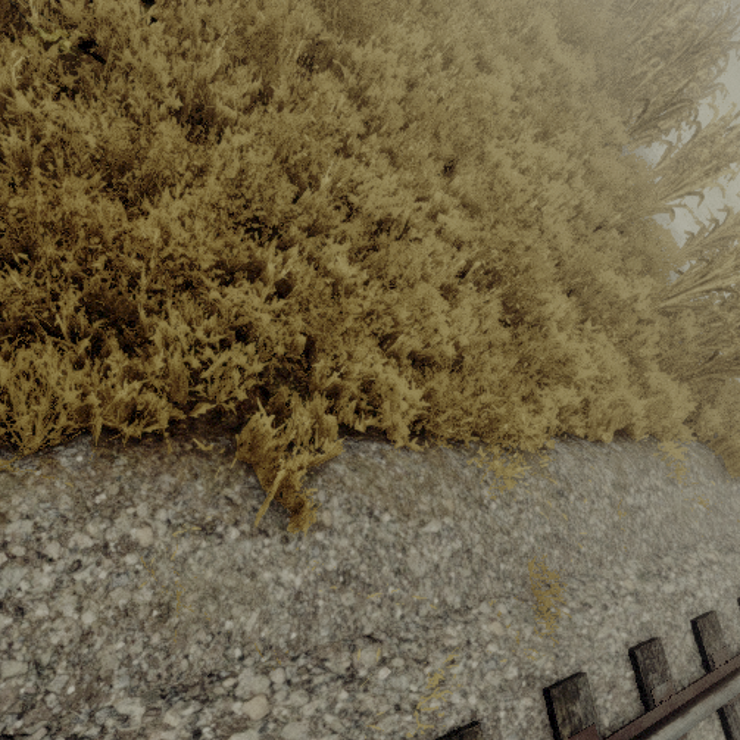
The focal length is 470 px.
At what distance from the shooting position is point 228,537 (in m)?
2.43

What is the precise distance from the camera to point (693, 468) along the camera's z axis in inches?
218

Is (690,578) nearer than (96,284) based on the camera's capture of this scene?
No

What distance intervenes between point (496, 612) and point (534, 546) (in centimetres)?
69

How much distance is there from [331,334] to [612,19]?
11.7 metres

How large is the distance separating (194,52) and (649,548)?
5.83 metres

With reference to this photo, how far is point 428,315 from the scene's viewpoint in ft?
13.5

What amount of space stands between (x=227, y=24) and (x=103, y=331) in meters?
3.01

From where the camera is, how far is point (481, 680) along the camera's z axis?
9.08 ft

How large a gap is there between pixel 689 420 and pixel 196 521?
7.03 metres

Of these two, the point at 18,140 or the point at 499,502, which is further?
the point at 499,502

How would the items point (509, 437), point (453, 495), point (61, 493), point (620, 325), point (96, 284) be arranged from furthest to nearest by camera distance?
point (620, 325) > point (509, 437) > point (453, 495) > point (96, 284) > point (61, 493)

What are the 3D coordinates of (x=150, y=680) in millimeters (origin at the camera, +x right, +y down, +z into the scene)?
(-979, 1388, 2013)

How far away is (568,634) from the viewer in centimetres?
330

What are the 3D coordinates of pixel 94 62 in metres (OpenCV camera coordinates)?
(-1.91, -2.12, 3.35)

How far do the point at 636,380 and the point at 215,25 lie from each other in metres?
5.96

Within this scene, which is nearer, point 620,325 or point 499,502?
point 499,502

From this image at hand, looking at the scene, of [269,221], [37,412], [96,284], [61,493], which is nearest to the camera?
[61,493]

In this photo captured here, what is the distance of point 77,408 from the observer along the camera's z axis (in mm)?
2431

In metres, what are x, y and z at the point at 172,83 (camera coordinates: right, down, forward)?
(-1.50, -2.17, 3.68)

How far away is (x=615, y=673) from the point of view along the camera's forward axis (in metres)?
3.39

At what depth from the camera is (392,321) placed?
391cm

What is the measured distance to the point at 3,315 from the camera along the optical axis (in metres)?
2.47
